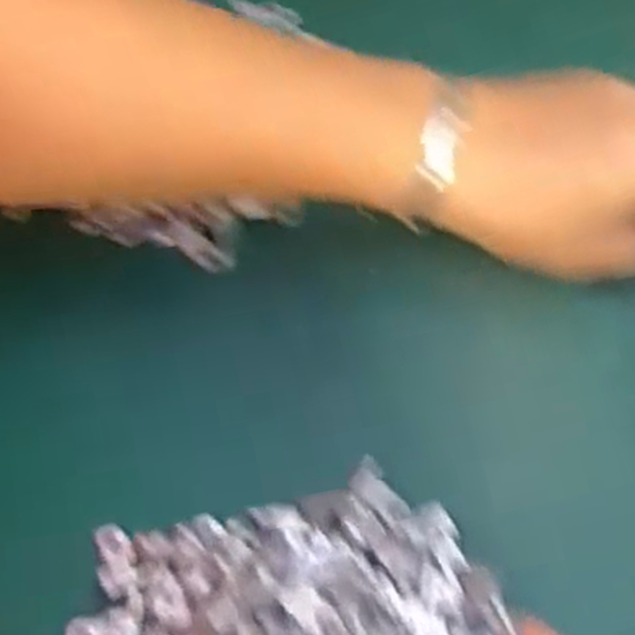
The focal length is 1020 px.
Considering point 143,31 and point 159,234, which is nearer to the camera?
point 143,31

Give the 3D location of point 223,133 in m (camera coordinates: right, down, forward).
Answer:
(-0.031, -0.062, 0.341)

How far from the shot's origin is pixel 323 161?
0.343 meters

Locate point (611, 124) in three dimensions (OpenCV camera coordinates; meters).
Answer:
(0.100, -0.066, 0.335)

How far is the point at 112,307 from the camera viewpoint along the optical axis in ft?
1.370

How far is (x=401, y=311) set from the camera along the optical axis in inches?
16.36

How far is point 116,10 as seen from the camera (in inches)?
13.09

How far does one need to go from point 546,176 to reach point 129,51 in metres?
0.145

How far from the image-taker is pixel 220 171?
351mm

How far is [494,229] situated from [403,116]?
0.051 meters

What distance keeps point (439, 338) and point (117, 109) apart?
0.522 feet

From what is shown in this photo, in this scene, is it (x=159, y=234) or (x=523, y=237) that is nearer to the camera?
(x=523, y=237)

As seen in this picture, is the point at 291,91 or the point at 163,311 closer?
the point at 291,91

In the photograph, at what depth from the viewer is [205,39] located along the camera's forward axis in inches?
13.24

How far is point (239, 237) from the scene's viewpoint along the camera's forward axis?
0.418 meters

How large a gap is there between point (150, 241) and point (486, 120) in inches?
6.07

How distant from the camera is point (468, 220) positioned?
13.60 inches

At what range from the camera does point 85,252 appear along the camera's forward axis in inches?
16.69

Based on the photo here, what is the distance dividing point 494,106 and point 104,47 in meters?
0.129

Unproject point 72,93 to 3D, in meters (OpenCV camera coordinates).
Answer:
(-0.078, -0.072, 0.331)

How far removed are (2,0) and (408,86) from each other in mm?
132
